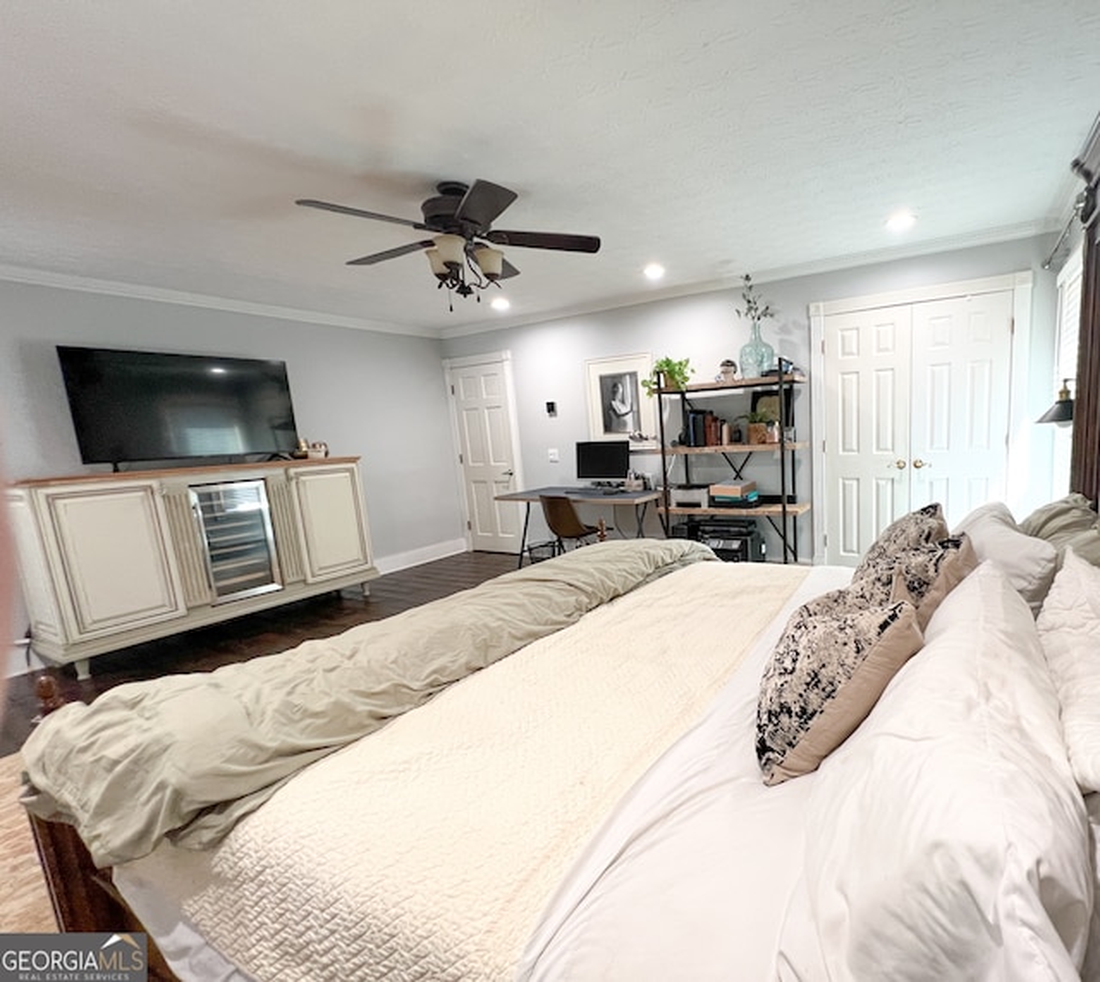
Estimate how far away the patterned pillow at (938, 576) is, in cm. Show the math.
Endpoints: (968, 537), (912, 605)
Real size: about 21.0 cm
Size in the image = sqrt((968 - 912)^2 + (605 - 537)^2) = 88 px
Focal length: about 570 px
Distance = focal length * real size / size in the image = 570 * 21.0 / 88 = 136.0 cm
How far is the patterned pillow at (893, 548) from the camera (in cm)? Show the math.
Endpoints: (851, 579), (949, 530)
Real size: about 33.2 cm
Size in the image = sqrt((949 - 851)^2 + (579 - 530)^2) = 110 px
Distance = focal length * real size / size in the image = 570 * 33.2 / 110 = 172.0 cm
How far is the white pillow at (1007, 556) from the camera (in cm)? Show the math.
Endpoints: (972, 511), (1050, 587)
Real size: about 27.1 cm
Size in the image = sqrt((1050 - 972)^2 + (587 - 511)^2) = 109 px
Distance = focal length * real size / size in the image = 570 * 27.1 / 109 = 141.7 cm
